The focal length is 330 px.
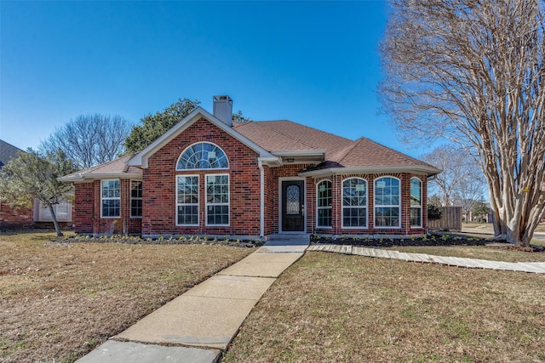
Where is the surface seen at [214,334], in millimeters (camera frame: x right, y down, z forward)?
(-641, 1684, 3584)

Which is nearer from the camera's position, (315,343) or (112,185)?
(315,343)

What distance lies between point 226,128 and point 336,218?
5.24m

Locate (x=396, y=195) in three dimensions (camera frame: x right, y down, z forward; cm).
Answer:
(455, 50, 1198)

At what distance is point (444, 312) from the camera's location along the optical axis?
4281 mm

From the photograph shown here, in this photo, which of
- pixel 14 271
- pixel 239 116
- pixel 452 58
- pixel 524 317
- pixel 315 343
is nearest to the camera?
pixel 315 343

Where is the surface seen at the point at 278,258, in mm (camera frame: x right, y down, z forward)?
(142, 1970, 8383)

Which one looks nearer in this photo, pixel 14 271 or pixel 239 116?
pixel 14 271

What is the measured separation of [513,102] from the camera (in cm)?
1088

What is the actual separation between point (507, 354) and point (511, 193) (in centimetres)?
1027

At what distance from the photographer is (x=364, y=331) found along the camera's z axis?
3.65 m

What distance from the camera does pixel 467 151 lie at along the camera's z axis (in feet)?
41.8

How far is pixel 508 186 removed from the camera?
37.0ft

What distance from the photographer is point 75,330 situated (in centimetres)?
359

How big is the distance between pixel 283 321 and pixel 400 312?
61.9 inches

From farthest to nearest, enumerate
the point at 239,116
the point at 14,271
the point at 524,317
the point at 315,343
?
the point at 239,116 → the point at 14,271 → the point at 524,317 → the point at 315,343

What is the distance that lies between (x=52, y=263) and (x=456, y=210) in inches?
761

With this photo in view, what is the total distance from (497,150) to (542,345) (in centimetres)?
999

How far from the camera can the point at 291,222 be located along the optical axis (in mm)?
13438

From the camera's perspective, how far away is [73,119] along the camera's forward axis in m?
33.1

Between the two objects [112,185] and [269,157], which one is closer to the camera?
[269,157]

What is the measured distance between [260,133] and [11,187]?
11296 mm

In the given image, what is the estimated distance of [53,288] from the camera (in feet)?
17.6
